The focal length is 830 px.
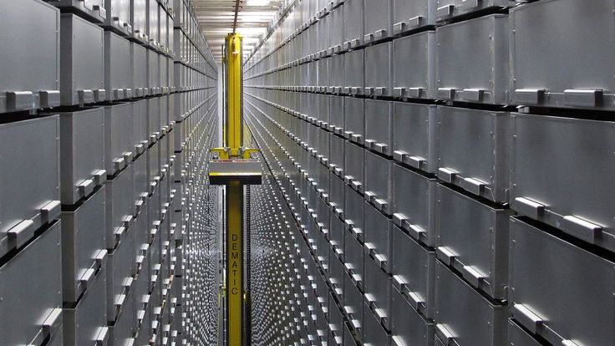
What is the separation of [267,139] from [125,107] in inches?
684

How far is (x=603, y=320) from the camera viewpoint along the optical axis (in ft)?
11.4

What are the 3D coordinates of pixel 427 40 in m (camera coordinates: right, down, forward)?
(0.85, -0.94, 5.92)

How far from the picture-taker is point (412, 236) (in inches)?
254

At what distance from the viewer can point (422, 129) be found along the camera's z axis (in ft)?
20.0

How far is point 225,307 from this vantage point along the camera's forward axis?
20156 mm

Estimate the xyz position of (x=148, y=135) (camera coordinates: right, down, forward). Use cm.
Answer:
(-178, -42, 929)

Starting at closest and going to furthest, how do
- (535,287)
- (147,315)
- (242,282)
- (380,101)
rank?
(535,287)
(380,101)
(147,315)
(242,282)

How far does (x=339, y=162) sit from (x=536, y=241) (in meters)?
6.00

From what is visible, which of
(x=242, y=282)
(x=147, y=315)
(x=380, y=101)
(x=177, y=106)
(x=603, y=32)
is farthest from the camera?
(x=242, y=282)

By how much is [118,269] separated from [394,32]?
3032 millimetres

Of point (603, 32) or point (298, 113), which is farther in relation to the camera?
point (298, 113)

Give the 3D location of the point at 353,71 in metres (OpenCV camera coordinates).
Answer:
(0.50, -1.10, 9.03)

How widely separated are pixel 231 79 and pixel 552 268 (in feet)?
63.4

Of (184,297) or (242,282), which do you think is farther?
(242,282)

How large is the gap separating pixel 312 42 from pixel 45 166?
878 centimetres

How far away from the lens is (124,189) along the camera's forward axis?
24.0 ft

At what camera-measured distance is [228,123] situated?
2284 cm

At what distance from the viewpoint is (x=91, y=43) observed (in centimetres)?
566

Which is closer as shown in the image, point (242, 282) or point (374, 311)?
point (374, 311)

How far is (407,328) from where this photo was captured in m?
6.66

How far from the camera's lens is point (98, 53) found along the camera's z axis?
5.98 m

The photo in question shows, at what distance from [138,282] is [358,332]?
235 centimetres
